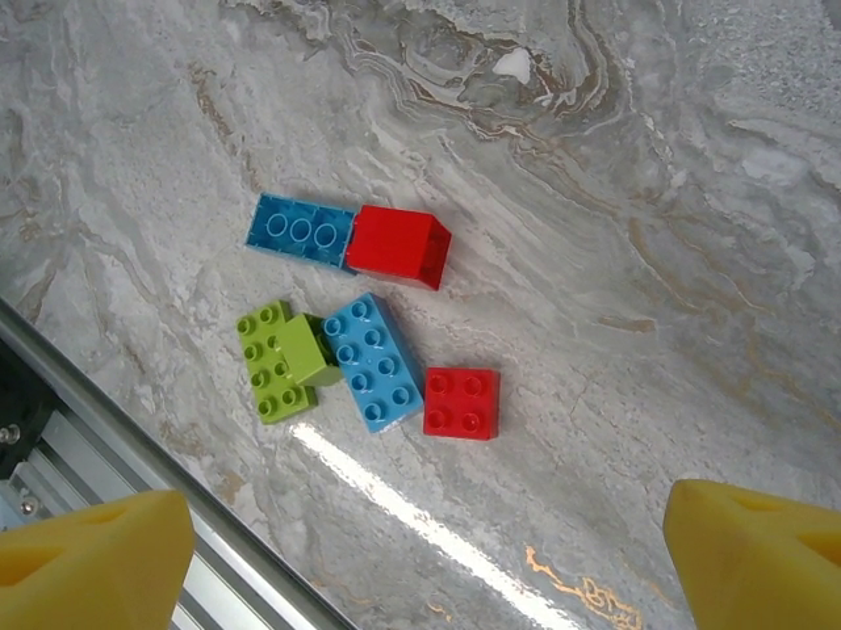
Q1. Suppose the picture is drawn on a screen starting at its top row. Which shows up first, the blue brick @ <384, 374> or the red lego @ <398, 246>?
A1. The red lego.

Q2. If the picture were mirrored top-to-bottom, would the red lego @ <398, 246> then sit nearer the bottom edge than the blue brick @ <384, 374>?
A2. Yes.

